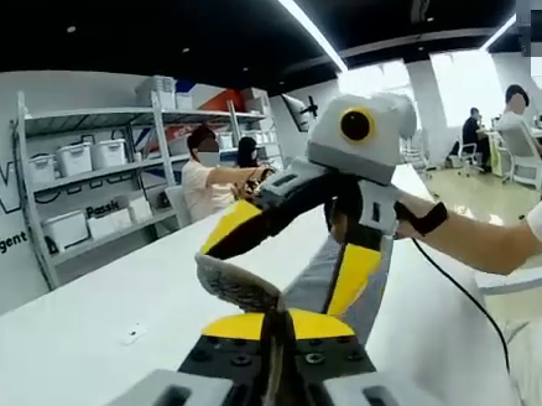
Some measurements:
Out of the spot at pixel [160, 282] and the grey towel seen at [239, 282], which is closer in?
grey towel seen at [239, 282]
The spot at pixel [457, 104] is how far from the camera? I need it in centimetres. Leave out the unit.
463.2
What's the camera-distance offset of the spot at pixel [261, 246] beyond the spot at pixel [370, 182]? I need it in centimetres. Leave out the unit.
61.4
